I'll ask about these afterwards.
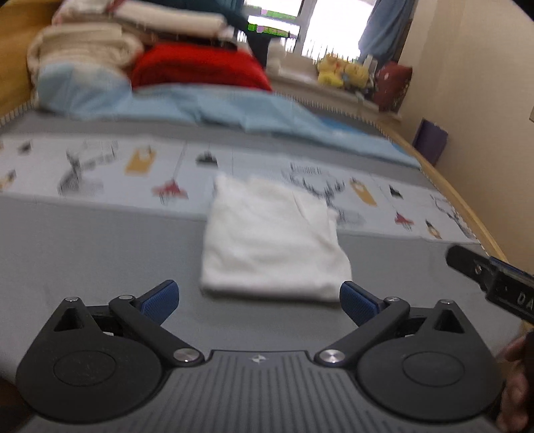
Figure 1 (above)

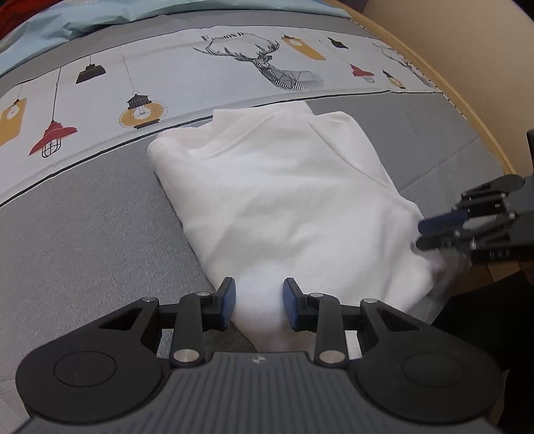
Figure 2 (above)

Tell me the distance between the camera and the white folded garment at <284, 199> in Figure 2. approx. 19.6 cm
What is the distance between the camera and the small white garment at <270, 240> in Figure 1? approx. 39.7 cm
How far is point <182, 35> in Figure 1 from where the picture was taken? approx. 74.8 cm
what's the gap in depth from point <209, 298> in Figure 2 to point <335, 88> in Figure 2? approx. 29.7 cm
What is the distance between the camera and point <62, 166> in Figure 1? approx. 47.9 cm
